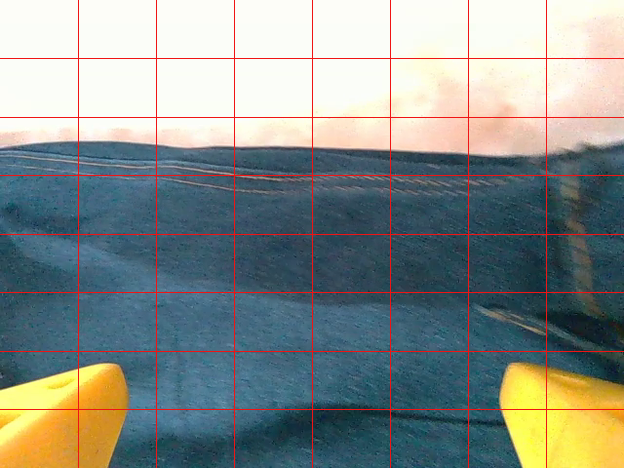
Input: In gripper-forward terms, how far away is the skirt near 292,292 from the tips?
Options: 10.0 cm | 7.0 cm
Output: 7.0 cm
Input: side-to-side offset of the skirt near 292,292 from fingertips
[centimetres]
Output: Left by 0.9 cm
